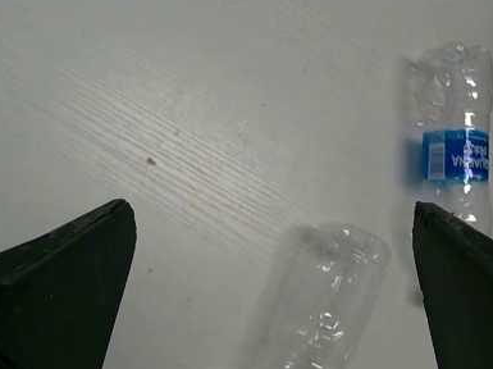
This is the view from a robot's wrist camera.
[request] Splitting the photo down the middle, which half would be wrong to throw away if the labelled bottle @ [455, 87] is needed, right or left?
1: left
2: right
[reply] 2
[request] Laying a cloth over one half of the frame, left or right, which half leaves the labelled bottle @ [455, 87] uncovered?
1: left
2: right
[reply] 1
